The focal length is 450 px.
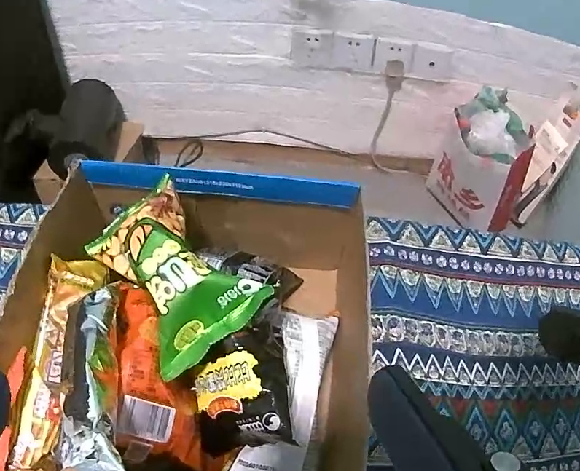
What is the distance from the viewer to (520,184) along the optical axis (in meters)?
0.845

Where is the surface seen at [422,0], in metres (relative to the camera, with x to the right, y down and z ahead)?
(0.278, -0.443, 0.755)

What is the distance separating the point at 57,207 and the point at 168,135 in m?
0.762

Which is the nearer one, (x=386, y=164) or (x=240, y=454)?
(x=240, y=454)

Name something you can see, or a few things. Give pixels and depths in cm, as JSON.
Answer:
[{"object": "orange pack", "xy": [146, 390], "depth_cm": 23.1}, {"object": "black pack", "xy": [248, 397], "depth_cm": 23.5}, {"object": "green pack", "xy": [190, 288], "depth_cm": 24.1}]

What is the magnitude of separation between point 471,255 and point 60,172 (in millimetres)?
744

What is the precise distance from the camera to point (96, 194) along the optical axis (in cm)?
35.0

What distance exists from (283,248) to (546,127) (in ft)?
2.711

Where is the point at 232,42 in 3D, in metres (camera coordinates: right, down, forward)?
(-0.101, -0.389, 0.839)

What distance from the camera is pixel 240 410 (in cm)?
23.6

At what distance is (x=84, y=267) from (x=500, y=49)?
2.944 ft

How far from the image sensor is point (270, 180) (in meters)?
0.323

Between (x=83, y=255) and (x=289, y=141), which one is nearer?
(x=83, y=255)

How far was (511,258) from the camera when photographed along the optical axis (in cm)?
43.3

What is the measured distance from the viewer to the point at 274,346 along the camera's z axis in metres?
0.263

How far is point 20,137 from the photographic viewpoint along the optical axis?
0.724 m

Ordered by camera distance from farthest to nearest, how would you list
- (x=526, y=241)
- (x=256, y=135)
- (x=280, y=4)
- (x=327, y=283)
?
(x=256, y=135)
(x=280, y=4)
(x=526, y=241)
(x=327, y=283)

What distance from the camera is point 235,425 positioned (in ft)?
0.790
